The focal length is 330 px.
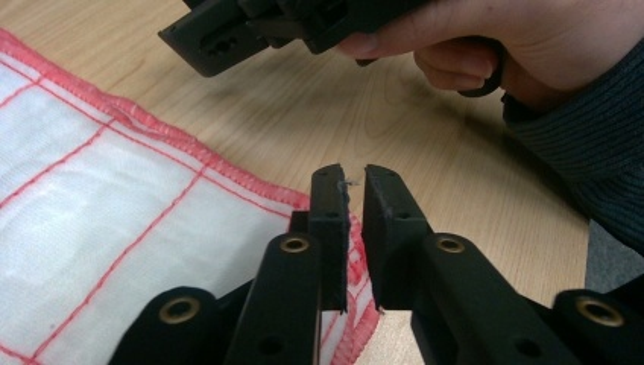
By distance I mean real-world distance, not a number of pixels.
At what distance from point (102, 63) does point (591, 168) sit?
25.5 cm

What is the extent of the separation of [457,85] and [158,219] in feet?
0.48

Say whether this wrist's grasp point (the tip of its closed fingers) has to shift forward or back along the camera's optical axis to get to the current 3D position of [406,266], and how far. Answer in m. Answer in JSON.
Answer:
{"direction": "back", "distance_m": 0.036}

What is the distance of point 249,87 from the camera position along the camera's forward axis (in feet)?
0.61

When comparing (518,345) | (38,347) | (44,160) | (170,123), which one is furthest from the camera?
(170,123)

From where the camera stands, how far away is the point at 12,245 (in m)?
0.12

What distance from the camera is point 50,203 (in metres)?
0.13

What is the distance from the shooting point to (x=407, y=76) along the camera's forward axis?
21.2cm

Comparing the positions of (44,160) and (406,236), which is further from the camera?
(44,160)

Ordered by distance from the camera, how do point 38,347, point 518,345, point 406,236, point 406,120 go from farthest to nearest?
1. point 406,120
2. point 38,347
3. point 406,236
4. point 518,345

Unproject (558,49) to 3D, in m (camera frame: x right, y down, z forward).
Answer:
(0.087, -0.049, 0.120)

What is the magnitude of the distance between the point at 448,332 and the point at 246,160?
126 millimetres

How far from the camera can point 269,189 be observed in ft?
0.51

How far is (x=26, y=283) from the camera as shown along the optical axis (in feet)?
0.37

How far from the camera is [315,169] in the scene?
0.17m

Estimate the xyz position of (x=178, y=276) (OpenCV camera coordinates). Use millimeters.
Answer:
(-55, 36, 125)

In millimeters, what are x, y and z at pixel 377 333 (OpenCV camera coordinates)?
(23, 62, 135)

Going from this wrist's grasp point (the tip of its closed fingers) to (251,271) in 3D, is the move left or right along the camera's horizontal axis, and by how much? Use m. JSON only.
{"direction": "left", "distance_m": 0.039}

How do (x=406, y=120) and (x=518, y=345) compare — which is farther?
(x=406, y=120)

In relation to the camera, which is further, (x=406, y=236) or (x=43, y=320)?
(x=43, y=320)

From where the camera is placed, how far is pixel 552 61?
126 millimetres

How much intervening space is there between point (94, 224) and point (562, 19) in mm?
184

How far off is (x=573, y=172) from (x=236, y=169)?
16.8cm

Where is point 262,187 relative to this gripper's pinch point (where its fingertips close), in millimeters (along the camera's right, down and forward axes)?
(-38, -5, 43)

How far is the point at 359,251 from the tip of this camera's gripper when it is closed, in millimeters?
43

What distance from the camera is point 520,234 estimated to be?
0.553 ft
